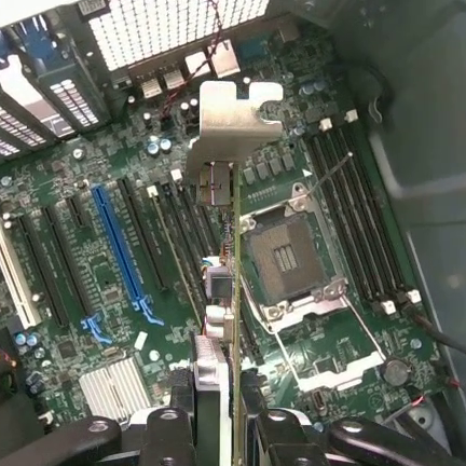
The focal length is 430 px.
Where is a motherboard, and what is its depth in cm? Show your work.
Position in the image: (94, 249)
Opposite edges: (16, 348), (387, 200)
Size in pixels = sqrt((387 - 16)^2 + (348 - 200)^2) = 399 px
True size ≈ 30.7 cm
Distance from the camera = focal length * true size / size in pixels = 430 * 30.7 / 399 = 33.1 cm
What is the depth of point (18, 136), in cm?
28.1
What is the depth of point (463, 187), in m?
0.25
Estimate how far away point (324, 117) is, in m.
0.33
